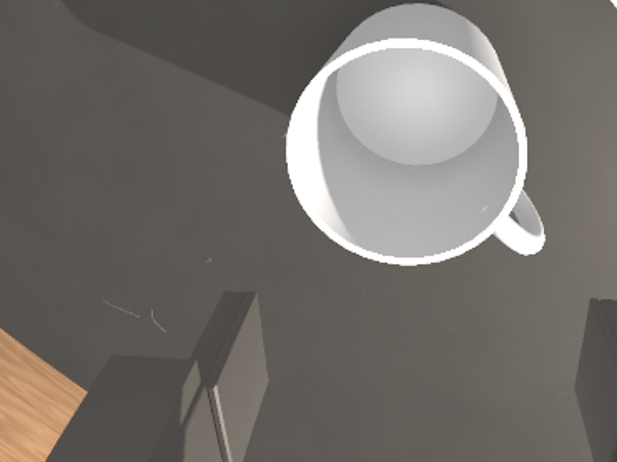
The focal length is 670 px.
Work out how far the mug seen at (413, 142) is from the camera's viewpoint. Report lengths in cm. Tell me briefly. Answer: 34.4 cm from the camera.
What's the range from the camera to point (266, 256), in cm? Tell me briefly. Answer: Close to 39.6 cm.
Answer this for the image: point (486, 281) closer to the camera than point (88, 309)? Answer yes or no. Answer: yes
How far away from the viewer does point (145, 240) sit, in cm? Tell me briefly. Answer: Maybe 40.7 cm.
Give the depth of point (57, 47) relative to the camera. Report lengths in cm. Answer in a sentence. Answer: I'd say 36.1 cm.
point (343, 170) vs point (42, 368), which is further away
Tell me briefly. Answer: Probably point (42, 368).
